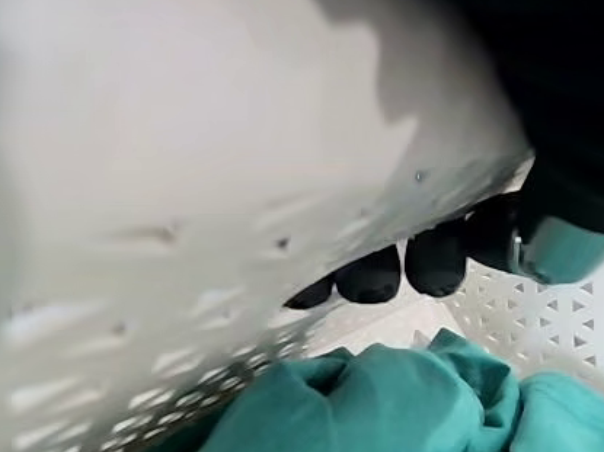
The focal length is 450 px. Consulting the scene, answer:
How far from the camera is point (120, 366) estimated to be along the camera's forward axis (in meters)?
0.07

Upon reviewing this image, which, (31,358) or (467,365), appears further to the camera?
(467,365)

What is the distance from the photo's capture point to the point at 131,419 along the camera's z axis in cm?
9.9

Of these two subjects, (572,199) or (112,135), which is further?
(572,199)

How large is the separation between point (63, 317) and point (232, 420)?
0.236 ft

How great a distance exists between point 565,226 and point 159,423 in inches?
4.19

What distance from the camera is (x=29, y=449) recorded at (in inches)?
3.15

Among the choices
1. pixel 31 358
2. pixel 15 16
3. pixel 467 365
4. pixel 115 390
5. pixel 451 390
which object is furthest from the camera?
pixel 467 365

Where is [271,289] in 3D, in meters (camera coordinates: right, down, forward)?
(-0.005, 0.011, 0.080)

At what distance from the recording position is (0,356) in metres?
0.05

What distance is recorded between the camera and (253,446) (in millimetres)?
103

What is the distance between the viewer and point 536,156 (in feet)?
0.26

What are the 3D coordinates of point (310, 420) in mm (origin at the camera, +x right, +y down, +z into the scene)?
(2, 46, 107)

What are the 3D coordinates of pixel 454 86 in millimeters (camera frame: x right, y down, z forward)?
(21, -19, 61)

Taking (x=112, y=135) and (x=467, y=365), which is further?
(x=467, y=365)

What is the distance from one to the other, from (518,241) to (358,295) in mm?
43

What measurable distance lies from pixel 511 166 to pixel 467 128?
0.03 meters

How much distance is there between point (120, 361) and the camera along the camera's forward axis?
0.07 m

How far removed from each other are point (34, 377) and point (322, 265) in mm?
44

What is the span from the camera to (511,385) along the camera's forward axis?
0.15 m

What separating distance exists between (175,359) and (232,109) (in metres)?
0.05

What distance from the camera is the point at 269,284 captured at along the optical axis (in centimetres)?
7.6

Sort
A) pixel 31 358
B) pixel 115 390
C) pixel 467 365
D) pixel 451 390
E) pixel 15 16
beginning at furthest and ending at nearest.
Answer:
pixel 467 365 > pixel 451 390 > pixel 115 390 > pixel 31 358 > pixel 15 16
